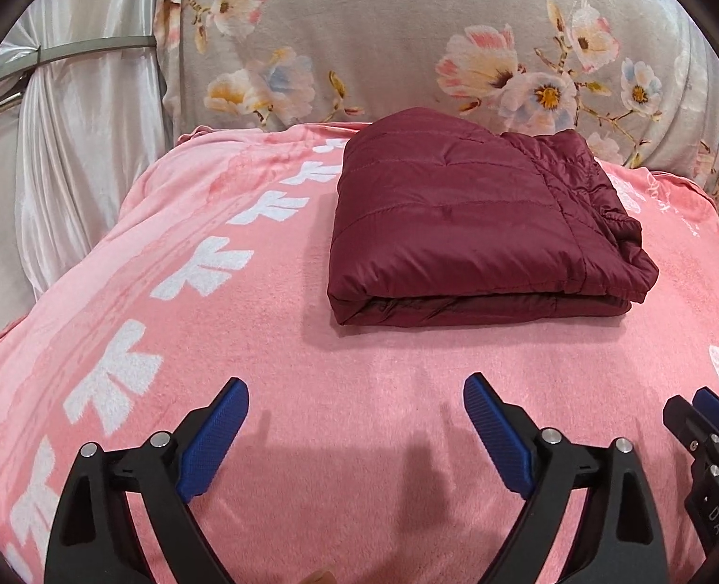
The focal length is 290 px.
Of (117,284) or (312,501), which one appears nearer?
(312,501)

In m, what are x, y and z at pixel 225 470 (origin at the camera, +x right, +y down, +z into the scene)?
(-0.069, 0.092, 0.118)

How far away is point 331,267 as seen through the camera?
172 mm

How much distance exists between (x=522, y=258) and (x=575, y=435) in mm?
104

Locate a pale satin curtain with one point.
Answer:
(71, 144)

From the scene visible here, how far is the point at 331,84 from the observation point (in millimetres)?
520

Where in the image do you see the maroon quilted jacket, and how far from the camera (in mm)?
(468, 225), 153 mm

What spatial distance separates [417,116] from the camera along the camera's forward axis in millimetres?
269

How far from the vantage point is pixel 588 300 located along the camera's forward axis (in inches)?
6.01

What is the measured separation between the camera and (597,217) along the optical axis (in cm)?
16.6

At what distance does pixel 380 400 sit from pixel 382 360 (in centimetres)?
2.8

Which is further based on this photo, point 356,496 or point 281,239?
point 281,239

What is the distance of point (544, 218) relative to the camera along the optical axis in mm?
155

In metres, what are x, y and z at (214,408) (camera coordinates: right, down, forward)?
(-0.050, 0.040, 0.086)

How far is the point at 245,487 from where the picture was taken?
11.1 centimetres

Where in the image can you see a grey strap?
[94, 46]

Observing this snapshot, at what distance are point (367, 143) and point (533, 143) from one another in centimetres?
17.9

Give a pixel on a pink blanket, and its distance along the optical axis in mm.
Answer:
(241, 347), 185 mm

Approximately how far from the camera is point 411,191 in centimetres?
17.5

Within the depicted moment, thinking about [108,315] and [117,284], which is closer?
[108,315]

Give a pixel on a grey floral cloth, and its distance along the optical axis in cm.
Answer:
(402, 50), 42.5 cm

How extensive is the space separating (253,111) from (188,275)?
54.2 cm
